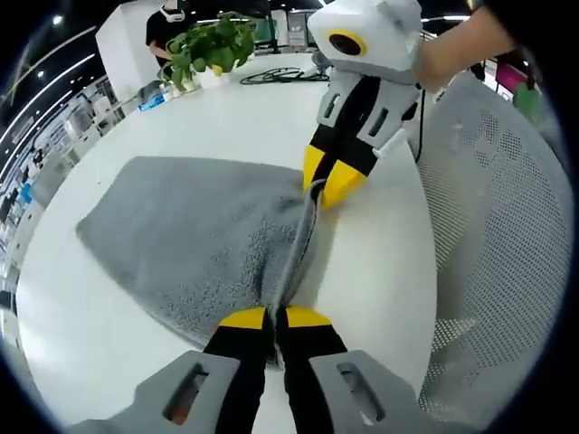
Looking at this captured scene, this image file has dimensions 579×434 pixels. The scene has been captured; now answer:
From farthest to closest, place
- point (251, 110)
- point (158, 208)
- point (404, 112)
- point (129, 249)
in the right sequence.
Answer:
point (251, 110) > point (158, 208) > point (129, 249) > point (404, 112)

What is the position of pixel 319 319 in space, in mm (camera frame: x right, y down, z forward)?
(19, 51, 88)

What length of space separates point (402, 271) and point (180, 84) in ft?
2.453

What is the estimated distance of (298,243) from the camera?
0.143 metres

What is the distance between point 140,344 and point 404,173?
342mm

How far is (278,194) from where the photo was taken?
17.8 cm

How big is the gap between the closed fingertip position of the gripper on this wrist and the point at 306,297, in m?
0.022

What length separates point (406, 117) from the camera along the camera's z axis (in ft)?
0.355

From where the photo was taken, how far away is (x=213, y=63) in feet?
1.410

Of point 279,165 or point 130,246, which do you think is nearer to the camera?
point 130,246

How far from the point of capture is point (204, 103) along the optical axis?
42.6 cm

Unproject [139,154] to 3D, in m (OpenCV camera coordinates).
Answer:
(-0.305, -0.141, 0.305)

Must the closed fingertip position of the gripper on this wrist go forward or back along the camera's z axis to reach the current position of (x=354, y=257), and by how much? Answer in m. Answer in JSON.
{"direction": "forward", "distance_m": 0.023}

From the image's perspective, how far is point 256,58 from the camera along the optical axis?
108.4cm

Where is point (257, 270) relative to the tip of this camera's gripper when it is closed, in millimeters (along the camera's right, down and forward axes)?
(-16, -15, 9)

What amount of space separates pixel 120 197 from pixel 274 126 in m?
0.268

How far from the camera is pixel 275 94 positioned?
393 millimetres

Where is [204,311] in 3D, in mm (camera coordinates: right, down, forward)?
(-55, 64, 116)

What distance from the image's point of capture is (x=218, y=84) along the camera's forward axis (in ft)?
1.790

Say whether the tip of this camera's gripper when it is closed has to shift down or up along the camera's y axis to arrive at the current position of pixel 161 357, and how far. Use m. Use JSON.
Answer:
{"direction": "down", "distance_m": 0.063}

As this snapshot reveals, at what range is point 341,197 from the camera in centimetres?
15.4

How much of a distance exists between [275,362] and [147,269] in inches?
5.19

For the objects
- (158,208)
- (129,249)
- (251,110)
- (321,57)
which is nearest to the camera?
(129,249)

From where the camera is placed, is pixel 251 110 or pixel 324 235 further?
pixel 251 110

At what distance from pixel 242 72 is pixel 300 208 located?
2.817 ft

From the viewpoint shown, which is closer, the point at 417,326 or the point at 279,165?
the point at 417,326

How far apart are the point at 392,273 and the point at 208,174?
216mm
